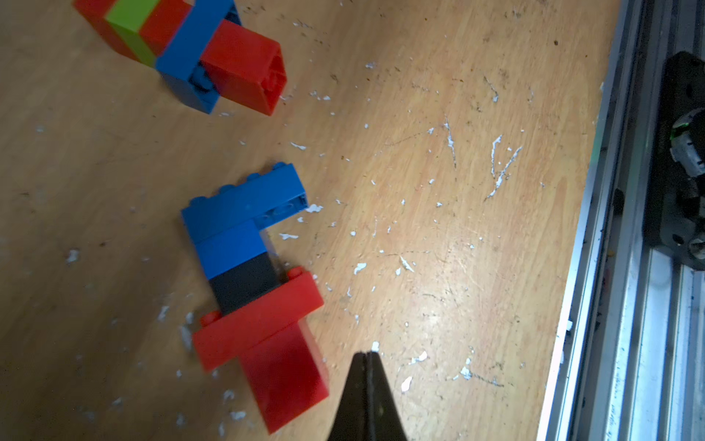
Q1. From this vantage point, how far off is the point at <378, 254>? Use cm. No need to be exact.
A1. Looks like 17 cm.

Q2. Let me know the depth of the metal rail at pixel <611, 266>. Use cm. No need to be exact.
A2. The camera is 21 cm from the metal rail at pixel <611, 266>.

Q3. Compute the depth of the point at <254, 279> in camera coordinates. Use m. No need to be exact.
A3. Around 0.13 m.

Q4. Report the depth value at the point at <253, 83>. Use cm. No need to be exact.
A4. It's 15 cm away.

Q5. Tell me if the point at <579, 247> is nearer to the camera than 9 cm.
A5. No.

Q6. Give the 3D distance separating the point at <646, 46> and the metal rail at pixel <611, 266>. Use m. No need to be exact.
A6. My estimate is 0.24 m.

